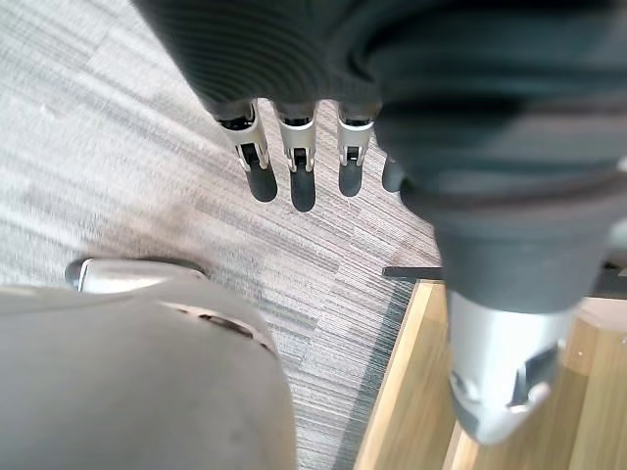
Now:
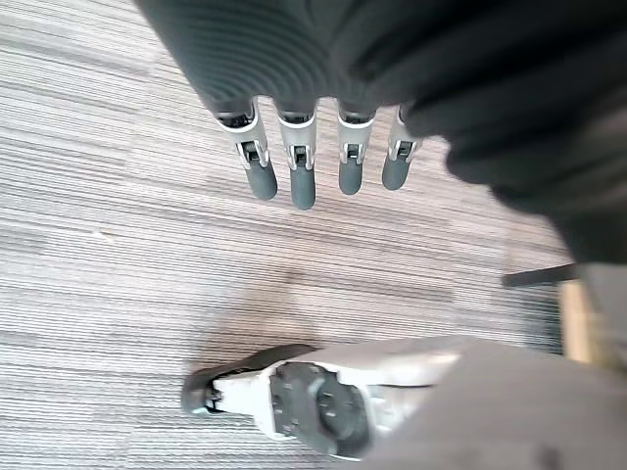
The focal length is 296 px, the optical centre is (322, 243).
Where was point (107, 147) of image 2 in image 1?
[77, 36]
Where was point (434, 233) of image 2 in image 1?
[342, 214]
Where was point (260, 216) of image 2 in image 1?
[191, 145]
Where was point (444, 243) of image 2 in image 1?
[347, 225]
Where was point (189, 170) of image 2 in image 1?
[142, 82]
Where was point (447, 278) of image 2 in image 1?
[338, 253]
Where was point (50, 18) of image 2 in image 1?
out of view
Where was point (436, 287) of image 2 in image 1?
[326, 256]
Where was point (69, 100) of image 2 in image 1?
out of view
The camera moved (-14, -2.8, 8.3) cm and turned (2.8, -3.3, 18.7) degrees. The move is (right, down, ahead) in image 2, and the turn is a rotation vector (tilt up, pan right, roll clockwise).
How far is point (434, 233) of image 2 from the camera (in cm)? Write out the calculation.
Match in image 1: (342, 214)
Lens distortion: small
Without the rotation = (342, 214) rotated by (-2.8, 3.3, -18.7) degrees = (351, 221)
Parallax in x = 351 − 434 = -83 px
Pixels from centre = 351 − 322 = 29 px
Depth = (focal length × move right − pixels from centre × move ahead) ÷ parallax = (296 × (-14) − 29 × 8.3) ÷ (-83) = (-4144 − 240.7) ÷ (-83) = -4384.7 ÷ (-83) = 52.8 cm
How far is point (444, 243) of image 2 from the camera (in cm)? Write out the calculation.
Match in image 1: (347, 225)
Lens distortion: small
Without the rotation = (347, 225) rotated by (-2.8, 3.3, -18.7) degrees = (359, 229)
Parallax in x = 359 − 444 = -85 px
Pixels from centre = 359 − 322 = 37 px
Depth = (focal length × move right − pixels from centre × move ahead) ÷ parallax = (296 × (-14) − 37 × 8.3) ÷ (-85) = (-4144 − 307.1) ÷ (-85) = -4451.1 ÷ (-85) = 52.4 cm
